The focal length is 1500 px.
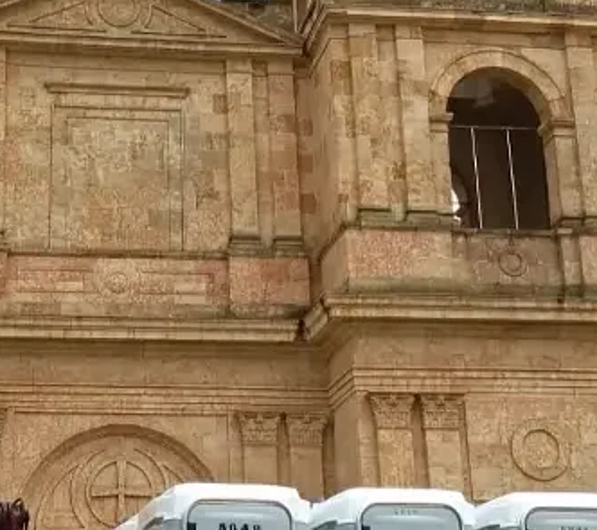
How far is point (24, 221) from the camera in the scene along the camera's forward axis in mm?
22626

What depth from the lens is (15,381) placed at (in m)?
21.7

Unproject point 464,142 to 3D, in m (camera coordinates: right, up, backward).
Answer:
(2.89, 2.14, -26.46)

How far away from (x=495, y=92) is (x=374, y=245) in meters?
5.26

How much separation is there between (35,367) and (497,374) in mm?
6670

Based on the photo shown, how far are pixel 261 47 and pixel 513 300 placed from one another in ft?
19.3

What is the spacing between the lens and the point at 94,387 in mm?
21946

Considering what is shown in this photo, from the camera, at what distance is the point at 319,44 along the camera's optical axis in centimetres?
2379

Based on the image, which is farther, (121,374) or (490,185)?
(490,185)

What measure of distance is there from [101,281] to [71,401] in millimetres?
1921

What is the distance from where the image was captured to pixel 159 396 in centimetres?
2212

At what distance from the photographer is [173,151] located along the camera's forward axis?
77.1 ft

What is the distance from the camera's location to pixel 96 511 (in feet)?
70.8

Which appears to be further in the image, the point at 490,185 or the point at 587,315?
the point at 490,185

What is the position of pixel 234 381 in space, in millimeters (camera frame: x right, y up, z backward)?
(-954, -1737, -22517)

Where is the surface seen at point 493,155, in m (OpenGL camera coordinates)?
(3.39, 1.92, -26.50)

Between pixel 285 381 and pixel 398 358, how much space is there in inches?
77.9

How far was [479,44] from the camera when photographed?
24061 mm

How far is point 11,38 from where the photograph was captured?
23209mm

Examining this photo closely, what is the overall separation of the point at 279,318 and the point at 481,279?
3.03 metres
